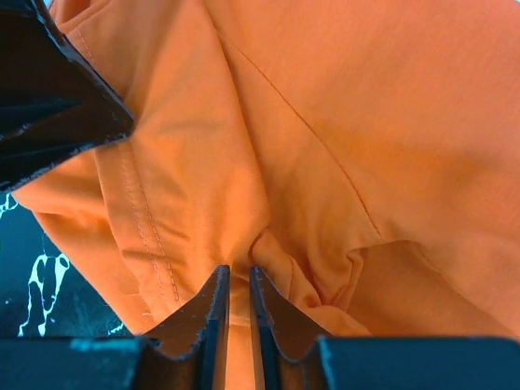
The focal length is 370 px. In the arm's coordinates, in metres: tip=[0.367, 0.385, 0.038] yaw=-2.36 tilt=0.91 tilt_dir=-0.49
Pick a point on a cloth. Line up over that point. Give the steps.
Cloth: pixel (338, 145)
Where the gripper would land: (241, 274)
Gap right in the picture ≈ 0.039 m
Gap up in the picture ≈ 0.053 m
Picture right, in the arm's axes = (cos(yaw), sin(yaw)) = (cos(-2.36), sin(-2.36)) = (-0.710, -0.704)
Picture up, in the arm's axes = (-sin(yaw), cos(yaw)) = (0.704, -0.710)
Move = gap right · picture right + gap up · picture up = 0.039 · (-0.710, -0.704) + 0.053 · (0.704, -0.710) = (0.010, -0.065) m
New position = tip + move = (0.367, 0.385) + (0.010, -0.065) = (0.377, 0.320) m
Distance to move = √(0.010² + (-0.065)²) = 0.066 m
Already lined up (within 0.02 m)? 0.066 ≥ 0.02, so no
